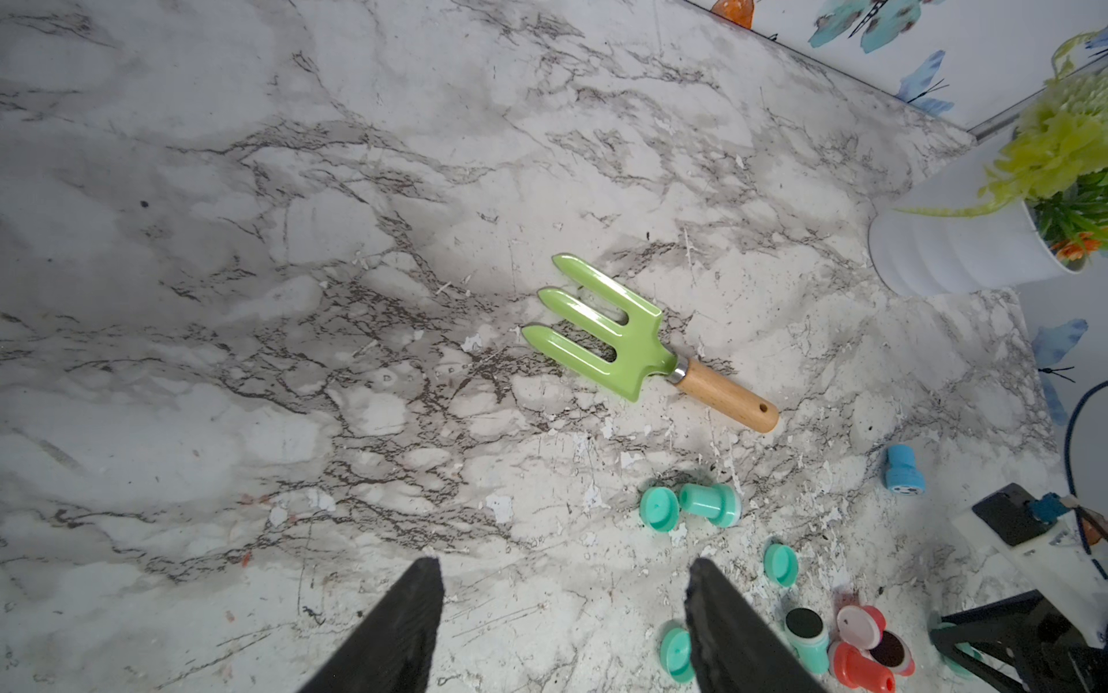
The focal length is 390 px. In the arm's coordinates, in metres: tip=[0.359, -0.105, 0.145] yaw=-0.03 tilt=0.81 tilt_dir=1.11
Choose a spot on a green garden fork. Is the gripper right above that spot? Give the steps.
Green garden fork: at (605, 330)
Spot straight below the gripper: (462, 510)
Gap right in the image ≈ 0.086 m
Gap up in the image ≈ 0.104 m
Image right, in the arm's axes = (cos(yaw), sin(yaw)) = (cos(-0.03), sin(-0.03)) = (1.000, -0.030)
Image up, in the arm's axes = (-sin(yaw), cos(yaw)) = (0.030, 1.000)
Move = gap right × image right + gap up × image up = 0.086 × (1.000, -0.030) + 0.104 × (0.030, 1.000) = (0.089, 0.101) m
Target = tip + move = (0.359, -0.105) + (0.089, 0.101) = (0.448, -0.004) m
Distance to move = √(0.089² + 0.101²) = 0.135 m
Lined up (within 0.02 m)? 0.135 ≥ 0.02, so no
